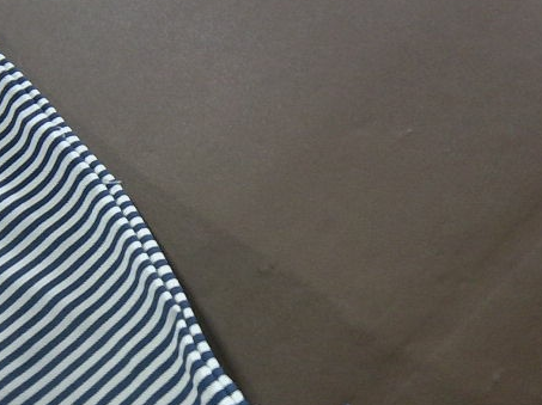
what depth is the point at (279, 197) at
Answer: Approximately 21.5 cm
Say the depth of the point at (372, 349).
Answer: Approximately 19.8 cm
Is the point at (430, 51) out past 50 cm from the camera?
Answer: No
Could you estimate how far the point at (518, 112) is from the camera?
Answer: Approximately 21.2 cm
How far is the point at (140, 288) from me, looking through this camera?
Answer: Approximately 20.1 cm
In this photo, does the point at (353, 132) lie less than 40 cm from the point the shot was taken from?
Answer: Yes
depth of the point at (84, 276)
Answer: Approximately 21.0 cm
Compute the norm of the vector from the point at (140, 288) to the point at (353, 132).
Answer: Approximately 10.1 cm
